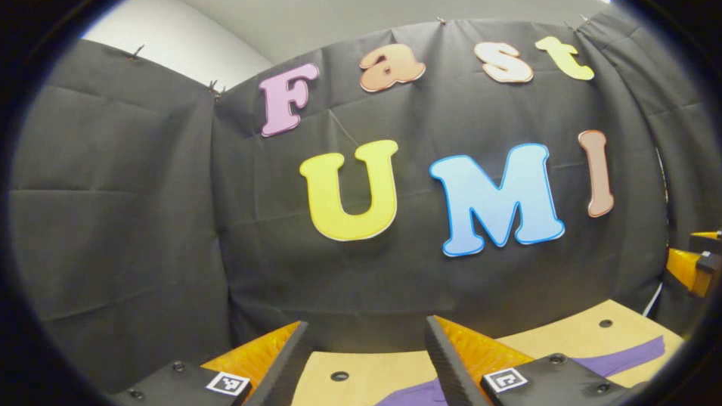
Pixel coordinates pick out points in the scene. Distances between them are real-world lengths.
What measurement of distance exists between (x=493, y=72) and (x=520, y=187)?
0.542 m

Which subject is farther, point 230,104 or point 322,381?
point 230,104

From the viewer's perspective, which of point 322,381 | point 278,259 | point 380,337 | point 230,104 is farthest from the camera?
point 230,104

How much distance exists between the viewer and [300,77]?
104.6cm

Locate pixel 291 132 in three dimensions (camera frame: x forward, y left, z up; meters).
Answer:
(0.980, 0.302, 0.347)

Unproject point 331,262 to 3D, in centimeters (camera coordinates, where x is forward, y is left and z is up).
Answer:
(80.0, 10.2, -23.1)

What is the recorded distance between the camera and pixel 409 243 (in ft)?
2.347

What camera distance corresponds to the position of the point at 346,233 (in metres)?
0.798

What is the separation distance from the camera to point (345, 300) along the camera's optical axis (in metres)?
0.759

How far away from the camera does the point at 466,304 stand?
2.030ft

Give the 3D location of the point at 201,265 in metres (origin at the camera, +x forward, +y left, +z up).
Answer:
(0.895, 0.730, -0.315)

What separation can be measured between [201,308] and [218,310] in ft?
0.339

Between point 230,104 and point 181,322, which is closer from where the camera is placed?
point 181,322

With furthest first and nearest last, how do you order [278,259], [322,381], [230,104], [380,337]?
[230,104] > [278,259] > [380,337] > [322,381]

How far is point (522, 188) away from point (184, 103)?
176.0 cm

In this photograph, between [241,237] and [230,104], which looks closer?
[241,237]

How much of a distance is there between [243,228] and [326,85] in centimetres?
81.6

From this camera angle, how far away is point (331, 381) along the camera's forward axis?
1.796ft

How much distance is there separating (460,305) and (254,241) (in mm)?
838

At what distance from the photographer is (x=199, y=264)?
0.887 m

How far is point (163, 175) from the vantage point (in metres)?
0.851

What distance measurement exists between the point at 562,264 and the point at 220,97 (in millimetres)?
2011

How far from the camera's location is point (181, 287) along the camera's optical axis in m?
0.742
